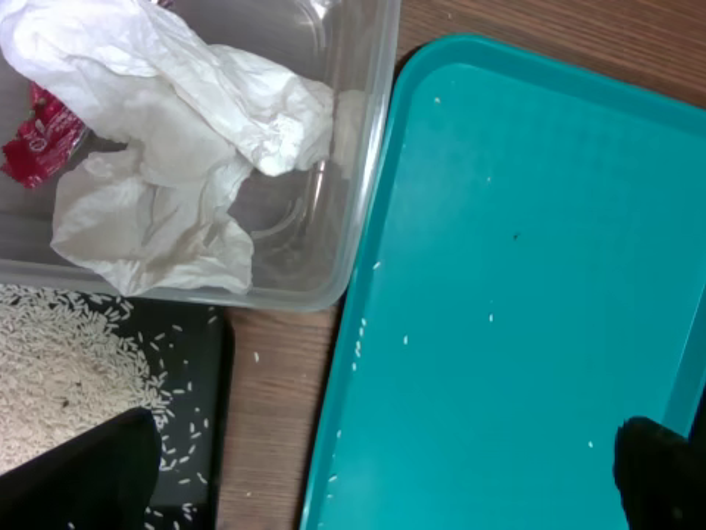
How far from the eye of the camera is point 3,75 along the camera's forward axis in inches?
10.63

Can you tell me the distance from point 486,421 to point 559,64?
0.257m

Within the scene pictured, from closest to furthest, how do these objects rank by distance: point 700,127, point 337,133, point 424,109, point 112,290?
point 112,290 → point 337,133 → point 424,109 → point 700,127

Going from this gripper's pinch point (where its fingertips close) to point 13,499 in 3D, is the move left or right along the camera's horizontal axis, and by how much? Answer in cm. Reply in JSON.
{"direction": "left", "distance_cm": 4.9}

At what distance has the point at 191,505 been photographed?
1.070 ft

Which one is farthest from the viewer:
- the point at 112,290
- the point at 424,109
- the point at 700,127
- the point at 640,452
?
the point at 700,127

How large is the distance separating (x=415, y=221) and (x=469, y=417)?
0.503ft

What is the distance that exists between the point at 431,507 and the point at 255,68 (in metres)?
0.327

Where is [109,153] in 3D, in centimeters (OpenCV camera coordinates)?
(-11.3, -5.2, 23.1)

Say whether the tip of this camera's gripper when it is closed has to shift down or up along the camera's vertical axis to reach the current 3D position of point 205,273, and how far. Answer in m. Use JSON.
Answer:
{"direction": "up", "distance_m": 0.031}

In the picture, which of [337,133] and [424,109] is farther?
[424,109]

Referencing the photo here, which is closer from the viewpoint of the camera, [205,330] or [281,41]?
[281,41]

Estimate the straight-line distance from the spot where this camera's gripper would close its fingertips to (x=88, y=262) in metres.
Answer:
0.156

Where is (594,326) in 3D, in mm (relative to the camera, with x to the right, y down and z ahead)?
(186, 47, 352)

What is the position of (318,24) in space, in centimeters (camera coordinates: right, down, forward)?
(-2.0, -14.3, 28.7)

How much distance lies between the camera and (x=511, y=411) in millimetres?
355

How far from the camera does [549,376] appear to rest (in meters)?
0.354

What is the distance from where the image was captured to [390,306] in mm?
327

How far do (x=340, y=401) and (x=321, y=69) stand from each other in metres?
0.217

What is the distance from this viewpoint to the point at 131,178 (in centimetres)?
22.5

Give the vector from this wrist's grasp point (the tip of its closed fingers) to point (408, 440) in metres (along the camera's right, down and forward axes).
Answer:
(0.034, 0.095, 0.253)

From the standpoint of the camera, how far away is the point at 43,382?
0.302m

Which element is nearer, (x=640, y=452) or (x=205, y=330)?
(x=640, y=452)

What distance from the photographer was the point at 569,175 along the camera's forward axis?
12.88 inches

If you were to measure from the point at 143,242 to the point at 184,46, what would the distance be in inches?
3.89

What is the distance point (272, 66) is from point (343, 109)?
44mm

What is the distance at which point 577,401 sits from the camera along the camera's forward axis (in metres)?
0.362
